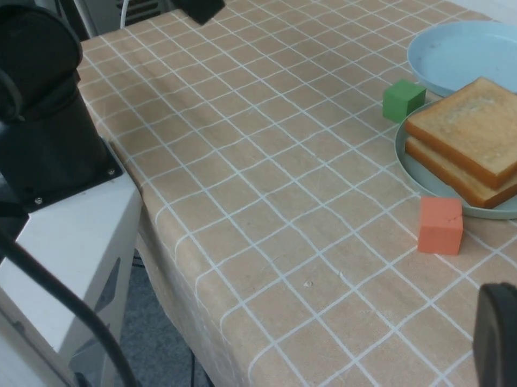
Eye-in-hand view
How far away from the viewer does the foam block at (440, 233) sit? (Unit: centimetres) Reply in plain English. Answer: Its depth is about 40.7 centimetres.
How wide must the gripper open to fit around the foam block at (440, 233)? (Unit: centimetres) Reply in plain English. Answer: That'd be about 3.5 centimetres.
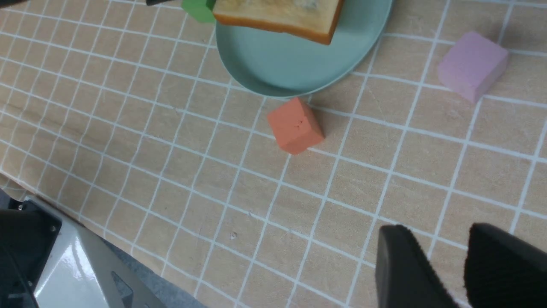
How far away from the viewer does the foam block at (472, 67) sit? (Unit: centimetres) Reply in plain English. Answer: Its depth is about 28.6 centimetres.
